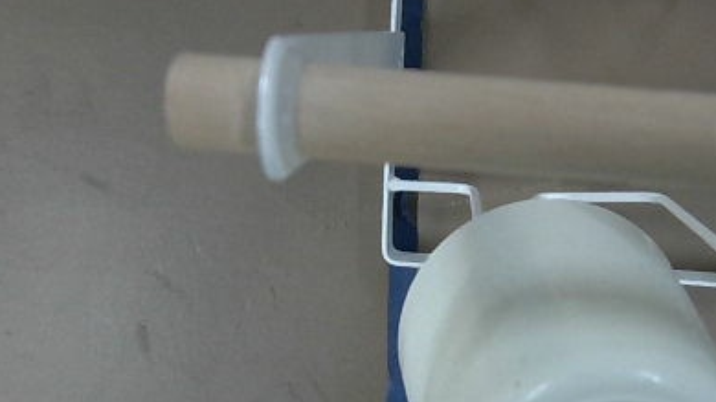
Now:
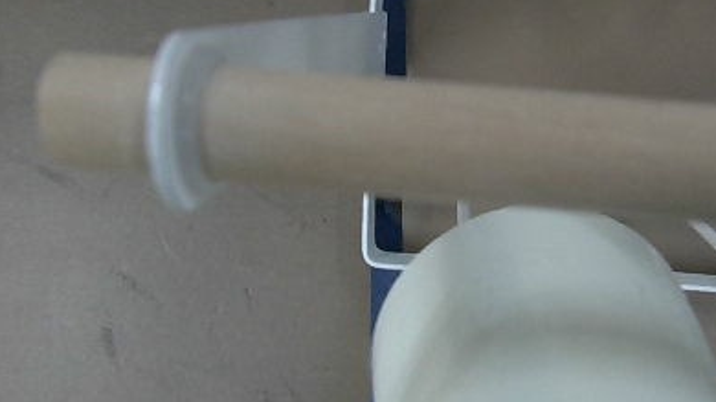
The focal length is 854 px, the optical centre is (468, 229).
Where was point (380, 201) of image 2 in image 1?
[398, 204]
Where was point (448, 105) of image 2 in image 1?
[492, 93]
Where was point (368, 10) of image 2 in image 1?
[389, 29]
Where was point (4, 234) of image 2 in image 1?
[48, 237]
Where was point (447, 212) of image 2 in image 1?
[460, 212]
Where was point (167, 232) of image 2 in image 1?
[200, 235]
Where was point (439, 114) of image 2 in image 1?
[485, 100]
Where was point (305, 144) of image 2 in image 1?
[379, 124]
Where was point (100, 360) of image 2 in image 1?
[134, 356]
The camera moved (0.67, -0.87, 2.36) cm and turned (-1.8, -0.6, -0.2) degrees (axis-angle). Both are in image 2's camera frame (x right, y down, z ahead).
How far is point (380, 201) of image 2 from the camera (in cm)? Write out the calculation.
In image 1: (398, 204)
Lens distortion: small
Without the rotation = (398, 204) rotated by (1.8, 0.6, 0.2) degrees = (407, 177)
Shift in x = 407 − 380 = 27 px
Pixels from centre = 407 − 468 = -61 px
Depth = (focal length × move right − pixels from centre × move ahead) ÷ shift = (854 × 0.67 − (-61) × 2.36) ÷ 27 = (572.18 − (-143.96)) ÷ 27 = 716.14 ÷ 27 = 26.5 cm
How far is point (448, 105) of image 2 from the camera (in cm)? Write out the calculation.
In image 1: (492, 93)
Lens distortion: small
Without the rotation = (492, 93) rotated by (1.8, 0.6, 0.2) degrees = (502, 65)
Shift in x = 502 − 448 = 54 px
Pixels from centre = 502 − 468 = 34 px
Depth = (focal length × move right − pixels from centre × move ahead) ÷ shift = (854 × 0.67 − 34 × 2.36) ÷ 54 = (572.18 − 80.24) ÷ 54 = 491.94 ÷ 54 = 9.1 cm
